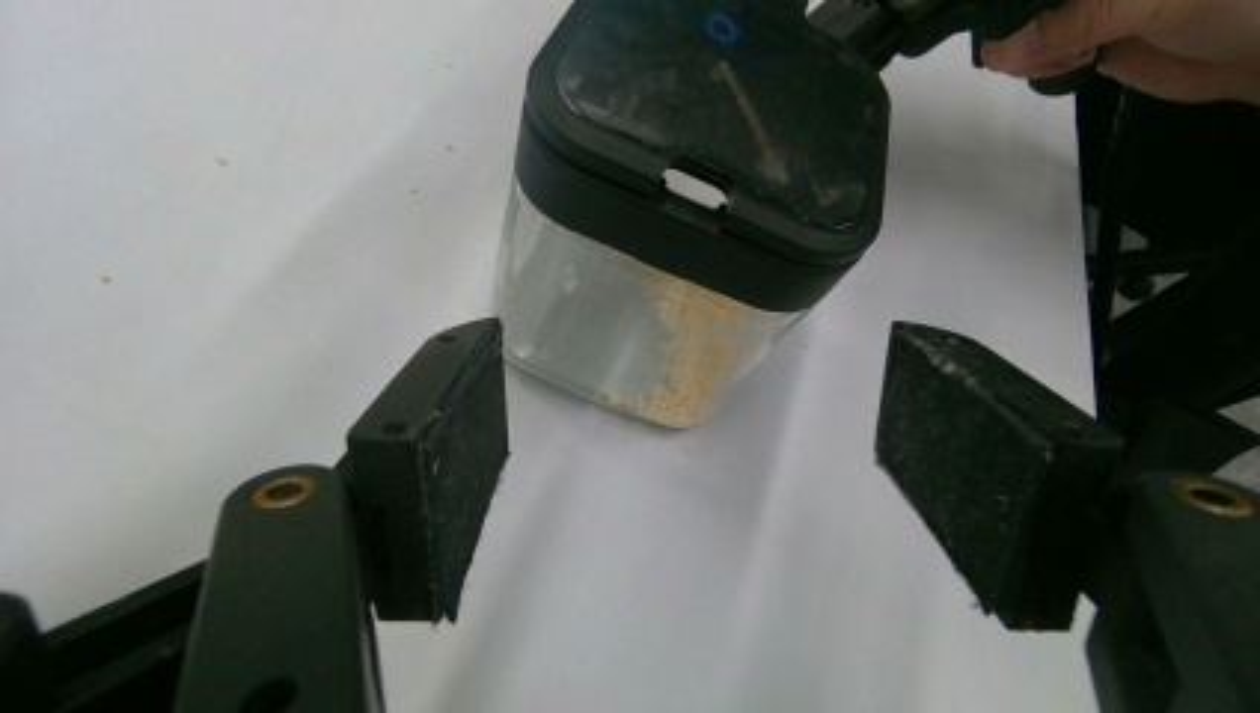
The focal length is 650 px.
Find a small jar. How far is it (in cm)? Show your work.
Position in the image: (696, 197)
Opposite edges: (514, 183), (869, 240)
Apparent size = √((869 − 514)² + (240 − 183)²) = 360 px
Physical size ≈ 7.1 cm
Depth = focal length × physical size ÷ apparent size = 650 × 7.1 ÷ 360 = 12.8 cm
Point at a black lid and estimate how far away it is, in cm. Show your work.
Position in the image: (702, 87)
Opposite edges: (534, 67), (880, 202)
Apparent size = √((880 − 534)² + (202 − 67)²) = 371 px
Physical size ≈ 7.3 cm
Depth = focal length × physical size ÷ apparent size = 650 × 7.3 ÷ 371 = 12.8 cm
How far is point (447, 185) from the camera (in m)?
0.210
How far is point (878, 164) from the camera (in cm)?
13.6
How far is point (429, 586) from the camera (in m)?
0.073
